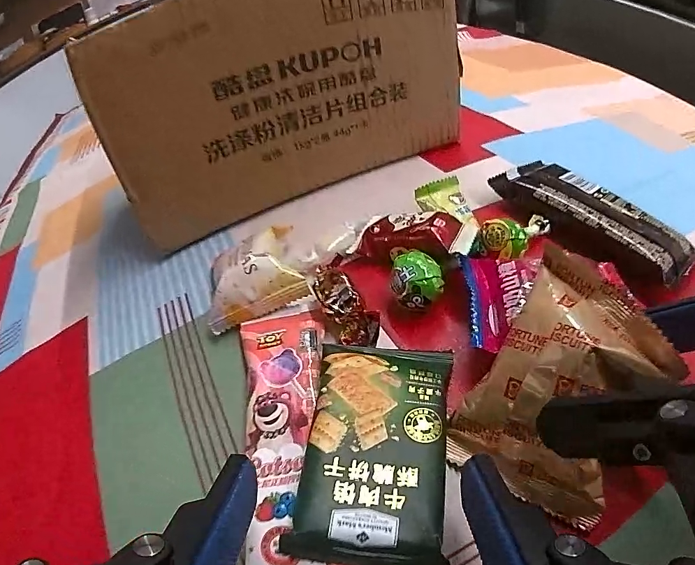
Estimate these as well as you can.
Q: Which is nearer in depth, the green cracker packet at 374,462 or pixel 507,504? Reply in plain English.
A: Of the green cracker packet at 374,462 and pixel 507,504, the lower depth value goes to pixel 507,504.
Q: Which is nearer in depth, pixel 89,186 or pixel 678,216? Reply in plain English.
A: Of pixel 89,186 and pixel 678,216, the lower depth value goes to pixel 678,216.
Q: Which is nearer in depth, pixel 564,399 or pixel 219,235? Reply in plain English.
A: Of pixel 564,399 and pixel 219,235, the lower depth value goes to pixel 564,399.
